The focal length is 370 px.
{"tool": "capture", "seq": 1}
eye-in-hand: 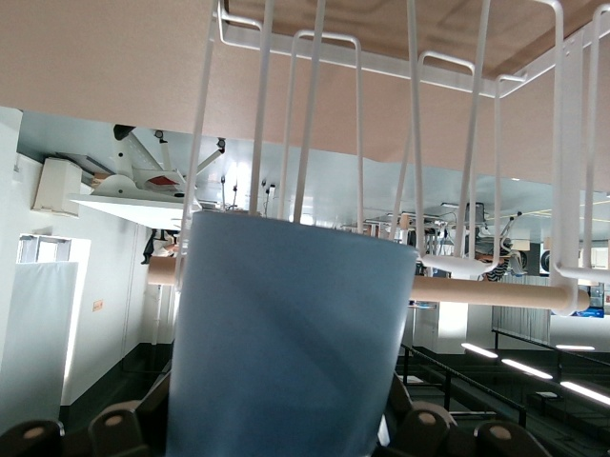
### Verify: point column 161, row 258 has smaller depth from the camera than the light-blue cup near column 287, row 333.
no

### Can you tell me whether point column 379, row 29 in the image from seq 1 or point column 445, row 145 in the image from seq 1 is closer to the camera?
point column 379, row 29 in the image from seq 1

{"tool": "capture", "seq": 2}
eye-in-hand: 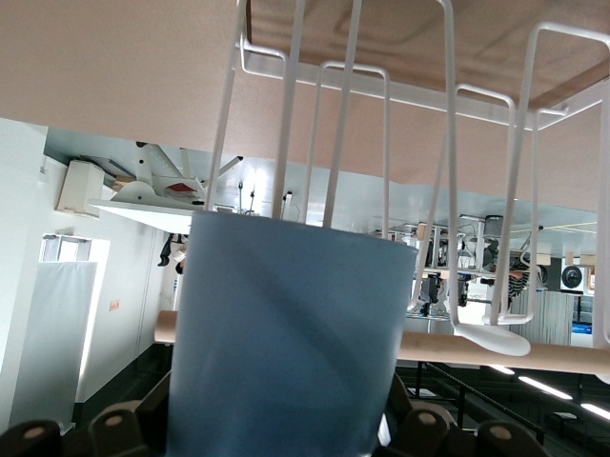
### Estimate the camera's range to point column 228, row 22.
20.7 cm

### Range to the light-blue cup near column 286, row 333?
9.3 cm

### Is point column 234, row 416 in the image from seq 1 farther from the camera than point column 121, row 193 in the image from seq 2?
no

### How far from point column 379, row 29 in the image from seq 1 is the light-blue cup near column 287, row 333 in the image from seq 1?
21.4 cm

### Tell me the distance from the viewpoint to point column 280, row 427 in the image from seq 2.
9.5 cm

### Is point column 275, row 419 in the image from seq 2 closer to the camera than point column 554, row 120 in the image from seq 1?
yes

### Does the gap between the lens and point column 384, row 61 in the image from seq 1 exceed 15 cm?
yes

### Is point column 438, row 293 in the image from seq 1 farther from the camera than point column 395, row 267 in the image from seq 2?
yes

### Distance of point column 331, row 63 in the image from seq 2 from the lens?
22.5 cm

